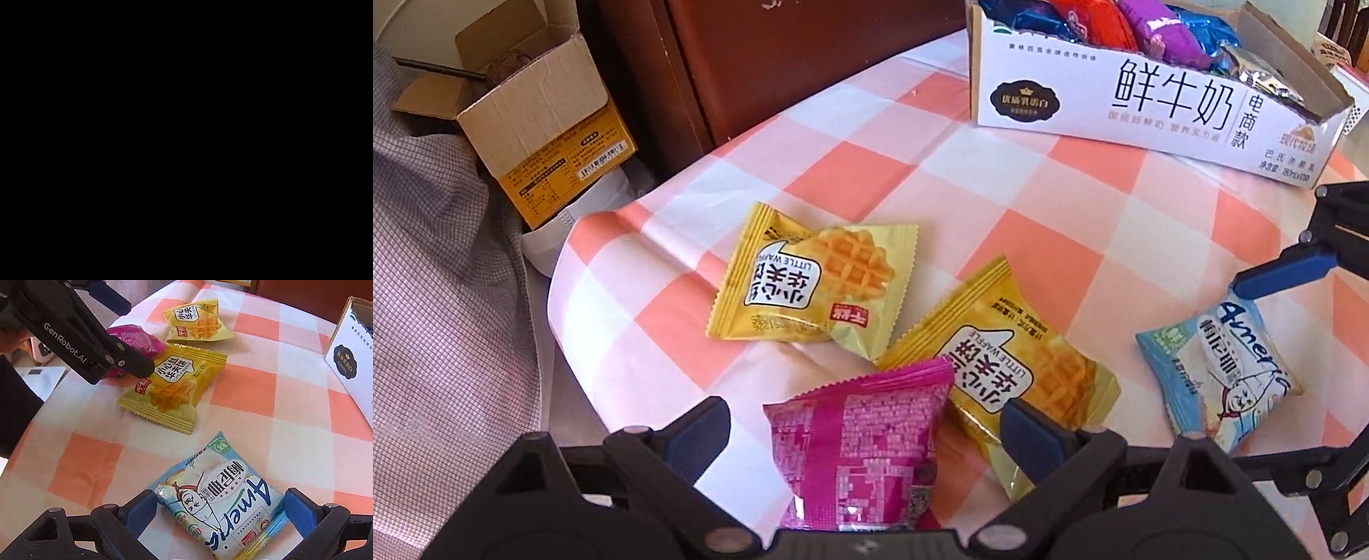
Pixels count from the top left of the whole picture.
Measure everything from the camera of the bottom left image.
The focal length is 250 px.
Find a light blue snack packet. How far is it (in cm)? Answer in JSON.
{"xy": [220, 503], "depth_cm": 13.0}
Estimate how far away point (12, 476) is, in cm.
15.9
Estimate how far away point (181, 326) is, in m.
0.25
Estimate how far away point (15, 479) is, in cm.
15.8
